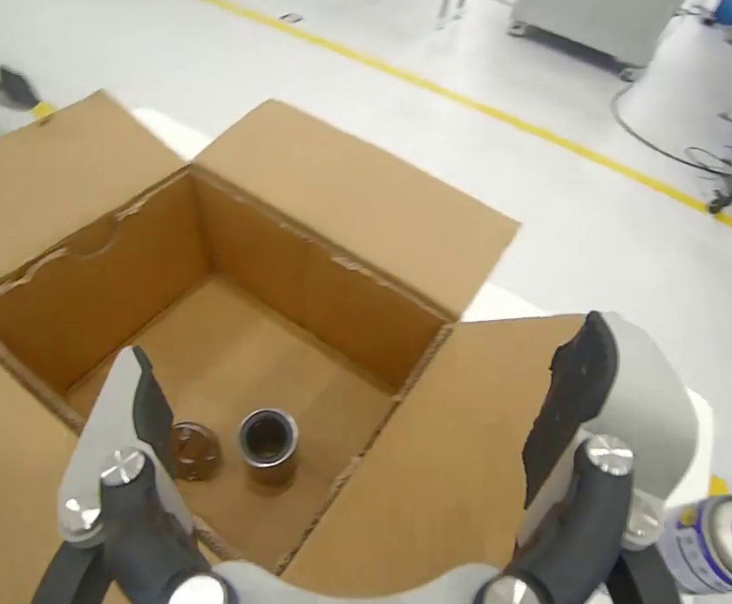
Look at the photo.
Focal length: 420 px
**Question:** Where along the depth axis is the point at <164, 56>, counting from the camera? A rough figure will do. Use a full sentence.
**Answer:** The point at <164, 56> appears at a camera distance of 222 centimeters.

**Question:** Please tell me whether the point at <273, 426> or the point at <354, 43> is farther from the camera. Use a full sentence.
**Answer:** From the camera's viewpoint, the farther of the point at <273, 426> and the point at <354, 43> is the point at <354, 43>.

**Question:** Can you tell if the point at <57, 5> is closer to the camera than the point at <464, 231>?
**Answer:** No

